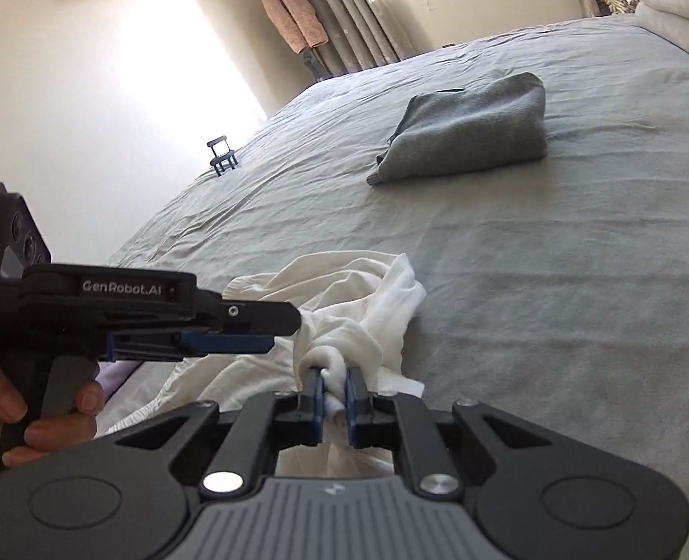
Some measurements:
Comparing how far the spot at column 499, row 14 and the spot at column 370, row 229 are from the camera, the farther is the spot at column 499, row 14.
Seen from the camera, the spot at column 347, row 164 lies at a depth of 0.6 m.
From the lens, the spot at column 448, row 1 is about 1.8 m away.
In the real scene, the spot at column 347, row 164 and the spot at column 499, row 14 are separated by 2.1 m, point to point.
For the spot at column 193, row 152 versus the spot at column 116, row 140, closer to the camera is the spot at column 116, row 140.
